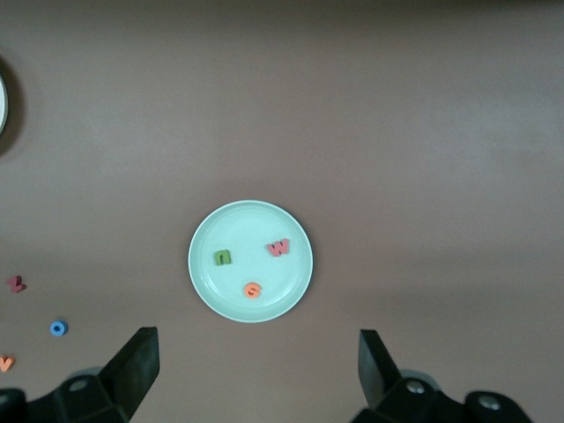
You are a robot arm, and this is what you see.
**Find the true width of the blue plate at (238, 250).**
Close to 19.9cm.

